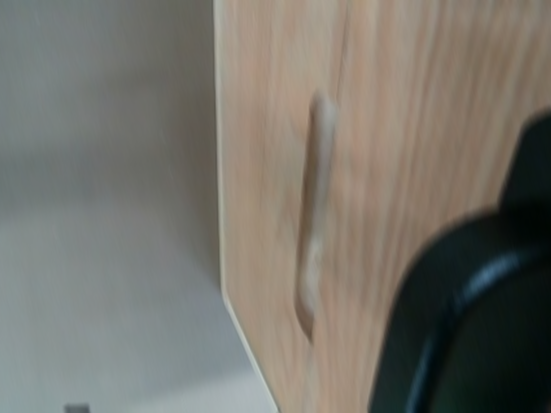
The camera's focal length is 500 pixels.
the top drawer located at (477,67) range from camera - 4.8 in
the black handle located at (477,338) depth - 5.0 in
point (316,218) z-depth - 8.7 in
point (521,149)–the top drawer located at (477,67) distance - 1.0 in
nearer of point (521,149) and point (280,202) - Point (521,149)
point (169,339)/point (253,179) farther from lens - Point (169,339)
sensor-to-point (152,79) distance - 12.6 in
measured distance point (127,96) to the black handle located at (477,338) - 10.3 in
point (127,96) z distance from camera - 12.6 in
